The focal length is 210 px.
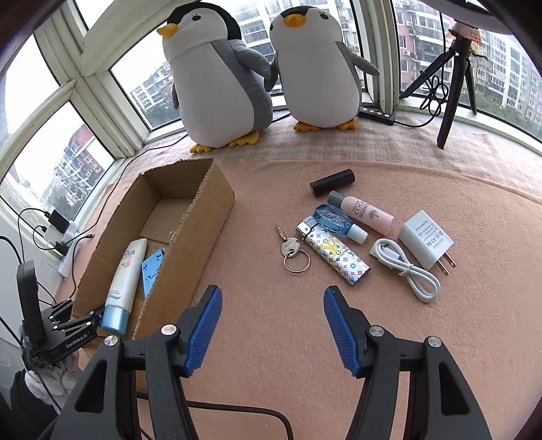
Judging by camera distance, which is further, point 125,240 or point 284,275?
point 125,240

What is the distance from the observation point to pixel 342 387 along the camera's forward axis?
127mm

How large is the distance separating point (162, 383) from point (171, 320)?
0.15 metres

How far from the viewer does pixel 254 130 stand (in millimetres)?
329

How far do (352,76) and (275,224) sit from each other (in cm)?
24.3

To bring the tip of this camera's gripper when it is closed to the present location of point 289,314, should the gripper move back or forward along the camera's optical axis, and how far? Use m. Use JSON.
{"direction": "forward", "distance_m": 0.044}

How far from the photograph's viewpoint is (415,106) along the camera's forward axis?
264mm

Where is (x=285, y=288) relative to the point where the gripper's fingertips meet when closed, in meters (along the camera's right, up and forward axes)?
(0.011, -0.013, 0.058)

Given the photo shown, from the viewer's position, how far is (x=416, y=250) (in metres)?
0.15

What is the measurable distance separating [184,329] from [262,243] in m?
0.15

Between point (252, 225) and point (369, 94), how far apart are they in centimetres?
33.9

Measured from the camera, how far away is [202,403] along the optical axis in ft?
0.46

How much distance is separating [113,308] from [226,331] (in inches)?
5.71

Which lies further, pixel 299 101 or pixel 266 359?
pixel 299 101

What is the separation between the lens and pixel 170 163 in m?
0.40

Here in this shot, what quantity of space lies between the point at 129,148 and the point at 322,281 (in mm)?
694

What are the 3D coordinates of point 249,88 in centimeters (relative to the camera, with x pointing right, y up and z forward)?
(-3.7, 23.5, 27.3)

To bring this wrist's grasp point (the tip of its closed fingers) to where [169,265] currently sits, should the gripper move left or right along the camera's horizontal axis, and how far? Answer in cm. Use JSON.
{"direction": "left", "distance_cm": 9.0}

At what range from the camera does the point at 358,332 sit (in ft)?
0.24

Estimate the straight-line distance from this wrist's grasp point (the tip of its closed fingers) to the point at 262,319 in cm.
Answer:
6.3

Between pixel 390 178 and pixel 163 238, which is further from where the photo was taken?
pixel 163 238

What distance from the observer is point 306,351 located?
152 mm

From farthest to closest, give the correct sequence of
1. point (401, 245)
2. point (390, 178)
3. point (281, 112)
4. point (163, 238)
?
point (281, 112) > point (163, 238) > point (390, 178) > point (401, 245)

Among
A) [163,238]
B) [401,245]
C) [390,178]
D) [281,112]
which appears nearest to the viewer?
[401,245]

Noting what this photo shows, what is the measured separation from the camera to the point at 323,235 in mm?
193

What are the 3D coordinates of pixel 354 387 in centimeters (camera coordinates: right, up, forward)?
(6.5, -12.0, 12.4)

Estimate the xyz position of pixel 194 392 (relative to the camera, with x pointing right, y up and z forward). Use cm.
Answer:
(-7.5, -15.4, 15.2)
